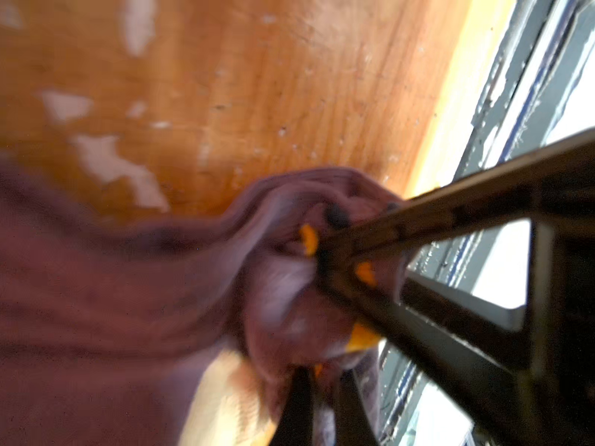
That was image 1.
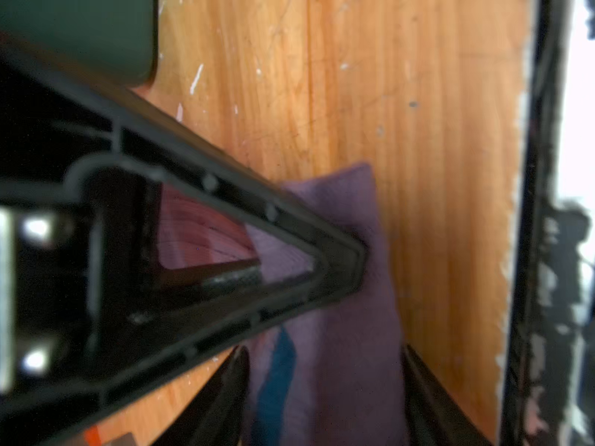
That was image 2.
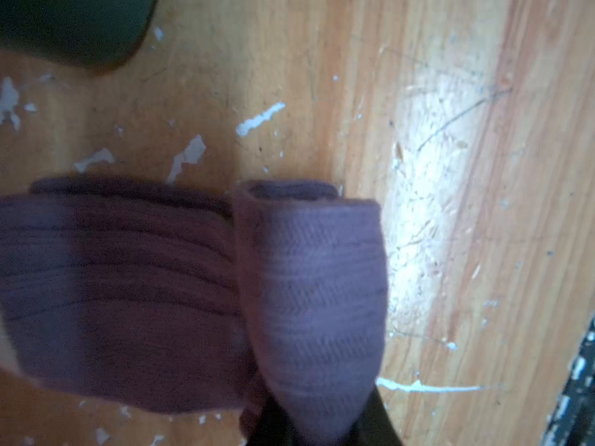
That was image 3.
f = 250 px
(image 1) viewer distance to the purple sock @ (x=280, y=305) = 76 millimeters
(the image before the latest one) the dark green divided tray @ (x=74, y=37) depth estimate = 132 millimeters
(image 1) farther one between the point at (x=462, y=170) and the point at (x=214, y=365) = The point at (x=462, y=170)
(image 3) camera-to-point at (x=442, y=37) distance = 76 millimeters
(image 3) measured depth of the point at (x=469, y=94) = 80 millimeters
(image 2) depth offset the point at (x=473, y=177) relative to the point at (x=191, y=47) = -71 millimeters
